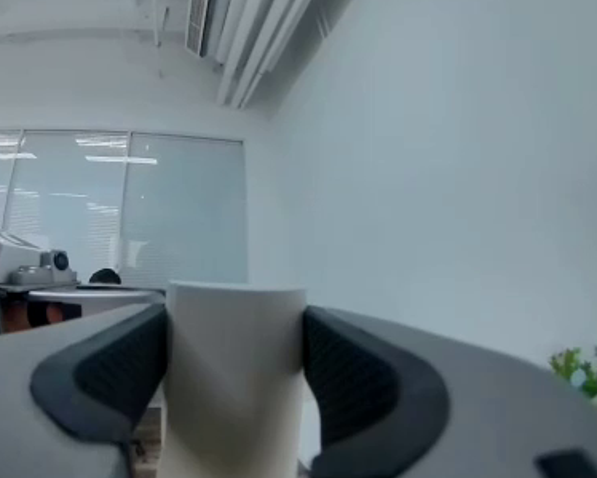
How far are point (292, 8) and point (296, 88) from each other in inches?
27.26

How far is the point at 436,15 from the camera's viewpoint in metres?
0.697

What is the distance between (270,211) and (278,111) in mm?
1009

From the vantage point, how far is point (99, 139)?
1555mm

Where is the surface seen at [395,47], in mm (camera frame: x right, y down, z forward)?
(508, -876, 924)

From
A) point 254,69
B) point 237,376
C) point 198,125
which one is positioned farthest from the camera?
point 198,125

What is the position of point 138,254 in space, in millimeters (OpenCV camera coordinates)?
(-1277, 174, 1700)

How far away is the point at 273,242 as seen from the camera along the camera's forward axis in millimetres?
2233

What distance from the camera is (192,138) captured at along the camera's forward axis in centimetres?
195.8

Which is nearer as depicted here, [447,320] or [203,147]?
[447,320]

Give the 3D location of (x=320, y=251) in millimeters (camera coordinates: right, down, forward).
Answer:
(146, 87, 1663)

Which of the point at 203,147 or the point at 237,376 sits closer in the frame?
the point at 237,376

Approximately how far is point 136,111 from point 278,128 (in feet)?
4.618

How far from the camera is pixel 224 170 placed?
2085 mm

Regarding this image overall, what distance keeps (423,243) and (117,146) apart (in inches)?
91.91

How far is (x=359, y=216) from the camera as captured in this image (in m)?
1.302

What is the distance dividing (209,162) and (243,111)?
699 mm

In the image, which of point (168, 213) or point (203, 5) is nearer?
point (203, 5)

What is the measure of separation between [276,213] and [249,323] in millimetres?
2204

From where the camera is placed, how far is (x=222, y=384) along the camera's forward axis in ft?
0.282

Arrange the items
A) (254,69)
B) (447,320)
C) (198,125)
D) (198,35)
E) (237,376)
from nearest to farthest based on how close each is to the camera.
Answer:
(237,376) < (447,320) < (198,35) < (254,69) < (198,125)

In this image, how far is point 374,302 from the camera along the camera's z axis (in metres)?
1.232

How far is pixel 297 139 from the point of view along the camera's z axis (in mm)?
1854
